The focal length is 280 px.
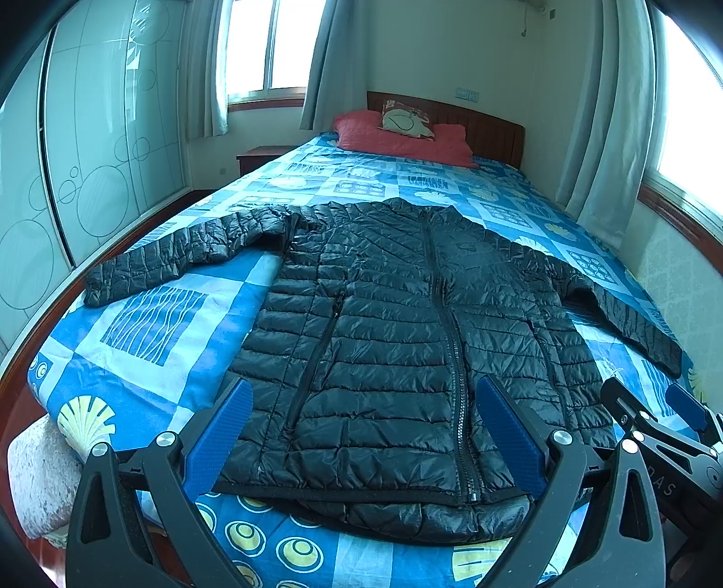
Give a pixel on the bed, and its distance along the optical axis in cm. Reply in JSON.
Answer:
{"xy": [149, 326], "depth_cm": 30.2}

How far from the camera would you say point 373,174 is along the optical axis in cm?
96.8

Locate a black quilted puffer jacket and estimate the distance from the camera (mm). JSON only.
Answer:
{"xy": [389, 326], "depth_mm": 339}

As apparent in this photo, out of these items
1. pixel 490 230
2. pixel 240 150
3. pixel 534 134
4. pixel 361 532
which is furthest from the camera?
pixel 240 150

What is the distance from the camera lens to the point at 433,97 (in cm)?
148.5

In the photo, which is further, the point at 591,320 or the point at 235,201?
the point at 235,201

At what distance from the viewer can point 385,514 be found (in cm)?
15.5

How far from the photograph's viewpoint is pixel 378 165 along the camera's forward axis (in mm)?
1128

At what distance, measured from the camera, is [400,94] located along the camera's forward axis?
58.87 inches

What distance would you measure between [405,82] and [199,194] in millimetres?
2000

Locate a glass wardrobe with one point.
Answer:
[91, 149]

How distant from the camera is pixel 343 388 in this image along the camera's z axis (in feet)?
0.881

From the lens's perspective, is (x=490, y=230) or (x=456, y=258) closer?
(x=456, y=258)

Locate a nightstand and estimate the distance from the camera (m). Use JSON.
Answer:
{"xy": [262, 156], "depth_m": 1.562}

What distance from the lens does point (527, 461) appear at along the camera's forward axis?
61 millimetres

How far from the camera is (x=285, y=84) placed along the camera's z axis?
1.604 m

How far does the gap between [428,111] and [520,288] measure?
1640mm

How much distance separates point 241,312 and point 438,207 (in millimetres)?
573

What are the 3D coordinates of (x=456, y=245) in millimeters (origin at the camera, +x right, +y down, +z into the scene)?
(194, -118, 550)

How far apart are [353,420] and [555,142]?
1.725 metres

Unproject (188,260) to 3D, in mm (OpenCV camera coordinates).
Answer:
(-302, -70, 401)
